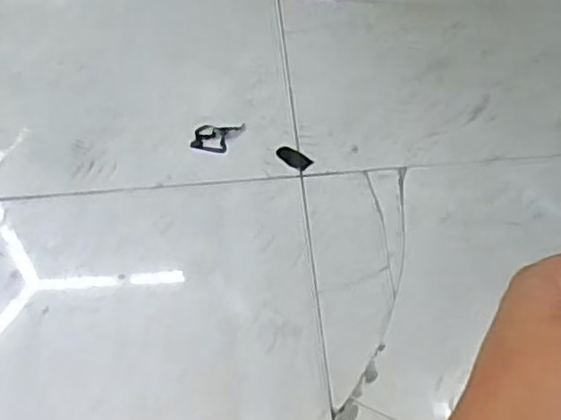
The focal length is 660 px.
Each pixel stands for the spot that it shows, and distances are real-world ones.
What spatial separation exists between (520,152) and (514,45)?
239 millimetres

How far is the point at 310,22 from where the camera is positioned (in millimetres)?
1039

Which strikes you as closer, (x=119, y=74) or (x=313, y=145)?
(x=313, y=145)

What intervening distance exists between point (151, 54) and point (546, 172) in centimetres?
59.4

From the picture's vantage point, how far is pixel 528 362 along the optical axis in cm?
24.1

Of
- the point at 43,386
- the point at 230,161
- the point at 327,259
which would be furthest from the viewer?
the point at 230,161

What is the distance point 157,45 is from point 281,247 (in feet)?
1.466

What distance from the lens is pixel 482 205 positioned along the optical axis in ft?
2.613

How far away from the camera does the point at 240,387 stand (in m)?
0.660

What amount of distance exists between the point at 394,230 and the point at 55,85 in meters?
0.528

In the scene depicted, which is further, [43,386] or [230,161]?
[230,161]

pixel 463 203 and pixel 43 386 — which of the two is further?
pixel 463 203

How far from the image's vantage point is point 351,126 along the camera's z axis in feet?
2.888

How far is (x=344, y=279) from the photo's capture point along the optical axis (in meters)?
0.734

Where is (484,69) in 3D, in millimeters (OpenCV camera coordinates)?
(291, -201, 949)

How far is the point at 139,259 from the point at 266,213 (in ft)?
0.528

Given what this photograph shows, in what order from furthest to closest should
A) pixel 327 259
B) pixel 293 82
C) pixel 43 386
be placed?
pixel 293 82
pixel 327 259
pixel 43 386

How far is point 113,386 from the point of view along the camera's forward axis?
0.658 m

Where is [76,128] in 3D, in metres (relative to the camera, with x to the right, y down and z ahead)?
(-0.278, -0.111, 0.892)

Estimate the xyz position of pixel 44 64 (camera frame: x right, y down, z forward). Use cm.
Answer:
(-36.1, -22.2, 100.0)

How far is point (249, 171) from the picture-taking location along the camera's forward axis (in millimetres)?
842

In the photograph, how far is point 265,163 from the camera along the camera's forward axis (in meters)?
0.847

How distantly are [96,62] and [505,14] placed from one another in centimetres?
62.9
